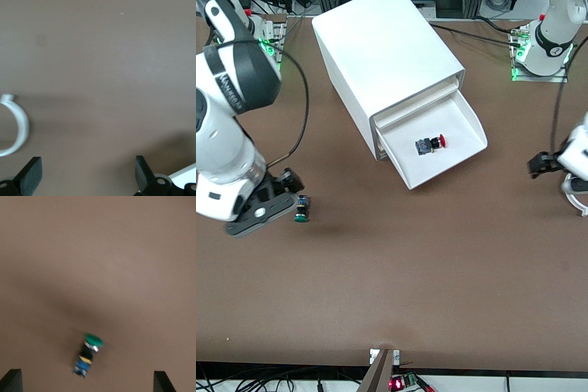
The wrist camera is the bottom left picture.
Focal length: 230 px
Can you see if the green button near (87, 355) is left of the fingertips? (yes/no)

yes

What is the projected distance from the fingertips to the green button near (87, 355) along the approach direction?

0.267 meters

